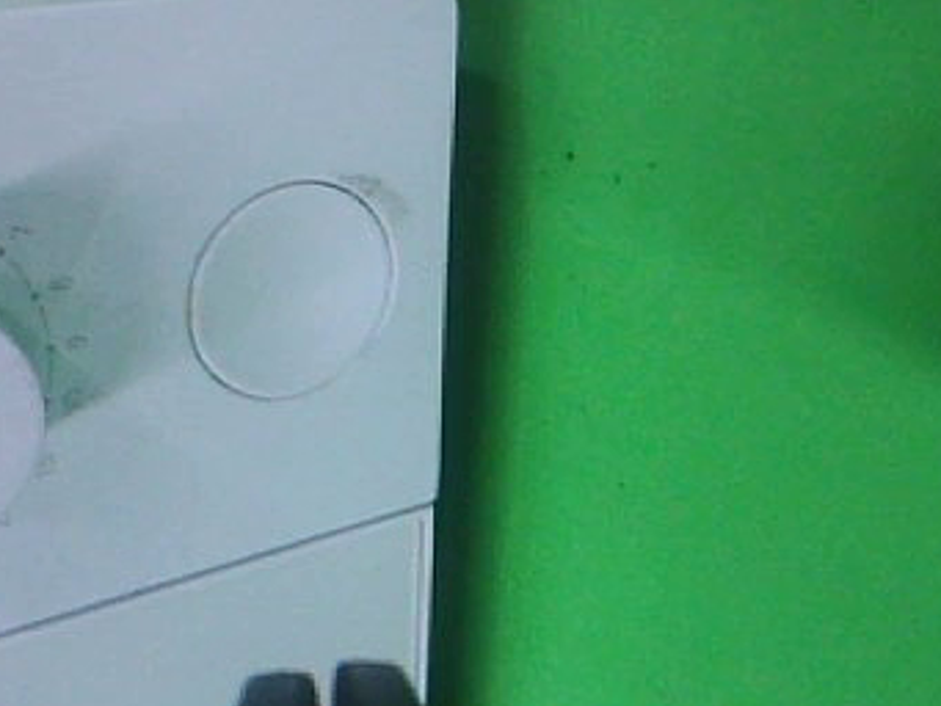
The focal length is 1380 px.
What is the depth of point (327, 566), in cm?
23.4
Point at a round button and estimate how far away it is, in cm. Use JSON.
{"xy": [288, 288], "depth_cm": 20.5}
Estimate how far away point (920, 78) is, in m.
0.149
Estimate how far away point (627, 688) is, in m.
0.216
